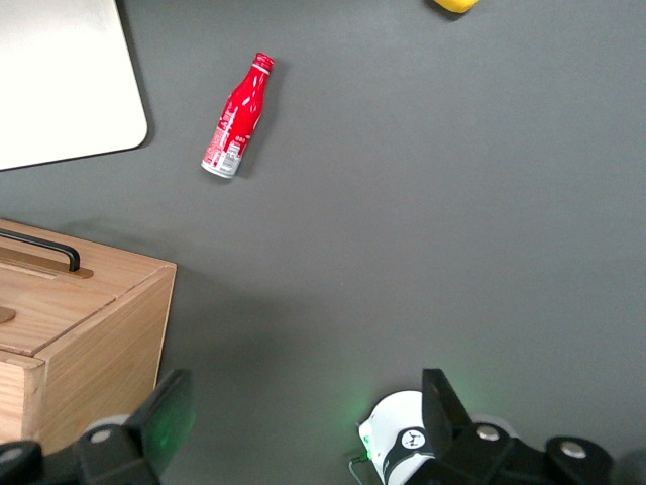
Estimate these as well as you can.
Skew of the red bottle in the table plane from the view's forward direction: 24°
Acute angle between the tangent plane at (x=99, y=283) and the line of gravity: 2°
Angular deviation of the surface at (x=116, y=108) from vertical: 89°
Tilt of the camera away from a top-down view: 14°
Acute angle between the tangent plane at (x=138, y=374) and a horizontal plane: 89°
